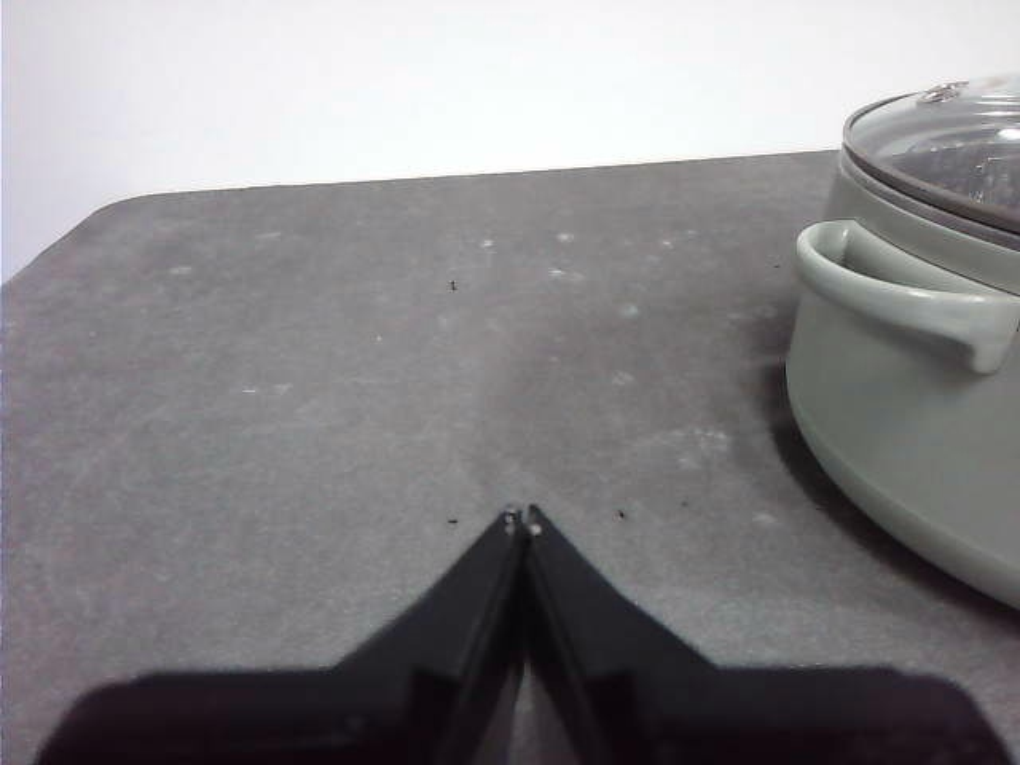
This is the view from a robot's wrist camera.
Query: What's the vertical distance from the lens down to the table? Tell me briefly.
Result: The camera is 21.5 centimeters above the table.
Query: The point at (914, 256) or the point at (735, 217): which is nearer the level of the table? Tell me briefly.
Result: The one that's lower is the point at (735, 217).
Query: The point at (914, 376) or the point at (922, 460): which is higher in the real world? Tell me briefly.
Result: Of the point at (914, 376) and the point at (922, 460), the point at (914, 376) is higher.
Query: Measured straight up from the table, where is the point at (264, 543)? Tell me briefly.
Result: Measured up from the table, the point at (264, 543) is at 0.0 centimeters.
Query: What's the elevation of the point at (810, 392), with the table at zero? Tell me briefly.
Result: Relative to the table, the height of the point at (810, 392) is 4.9 centimeters.
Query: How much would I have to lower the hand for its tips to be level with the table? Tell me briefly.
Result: The tool tip's height over the table is 12.2 centimeters.
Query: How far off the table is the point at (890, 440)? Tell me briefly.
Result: The point at (890, 440) is 6.0 centimeters above the table.
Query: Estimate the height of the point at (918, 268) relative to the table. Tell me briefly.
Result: The point at (918, 268) is 12.0 centimeters above the table.
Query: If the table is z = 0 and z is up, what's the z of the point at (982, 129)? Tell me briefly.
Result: Relative to the table, the height of the point at (982, 129) is 13.0 centimeters.
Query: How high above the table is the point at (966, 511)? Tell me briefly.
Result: Relative to the table, the height of the point at (966, 511) is 4.9 centimeters.
